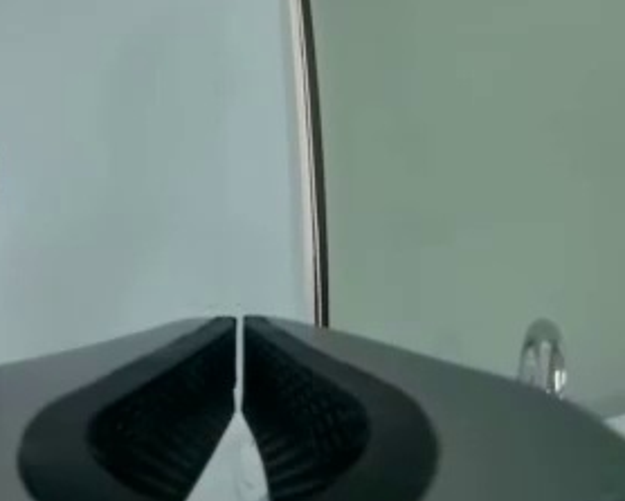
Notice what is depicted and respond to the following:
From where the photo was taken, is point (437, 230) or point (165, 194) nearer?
point (165, 194)

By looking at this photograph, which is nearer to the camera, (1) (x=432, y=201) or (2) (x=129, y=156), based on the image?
(2) (x=129, y=156)

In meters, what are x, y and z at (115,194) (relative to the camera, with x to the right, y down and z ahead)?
(-0.300, -0.074, 0.462)

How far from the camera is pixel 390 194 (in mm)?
557

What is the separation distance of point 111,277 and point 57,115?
30.8cm

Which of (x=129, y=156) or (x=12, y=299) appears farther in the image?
(x=12, y=299)

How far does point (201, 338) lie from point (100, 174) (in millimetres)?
490

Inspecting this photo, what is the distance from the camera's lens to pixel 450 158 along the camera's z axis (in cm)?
53.9

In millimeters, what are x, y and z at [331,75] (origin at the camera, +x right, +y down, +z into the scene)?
(42, -298, 538)

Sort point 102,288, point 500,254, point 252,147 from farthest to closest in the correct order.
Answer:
point 500,254, point 102,288, point 252,147

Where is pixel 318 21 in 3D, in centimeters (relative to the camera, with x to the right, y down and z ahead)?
(2.5, -40.8, 52.4)

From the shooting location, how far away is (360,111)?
21.32 inches

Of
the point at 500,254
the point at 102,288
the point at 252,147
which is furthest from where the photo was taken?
the point at 500,254

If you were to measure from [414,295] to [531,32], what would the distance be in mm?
503

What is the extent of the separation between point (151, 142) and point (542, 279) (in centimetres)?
66.2

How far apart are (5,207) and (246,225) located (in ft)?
1.65

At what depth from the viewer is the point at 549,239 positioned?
0.54m

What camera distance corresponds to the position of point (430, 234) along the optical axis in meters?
0.56

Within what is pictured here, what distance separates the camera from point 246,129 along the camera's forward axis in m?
0.43

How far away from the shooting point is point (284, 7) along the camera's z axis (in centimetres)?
40.5

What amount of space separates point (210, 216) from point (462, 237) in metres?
0.39

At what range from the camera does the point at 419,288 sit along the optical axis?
0.57 m

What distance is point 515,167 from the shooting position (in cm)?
53.0
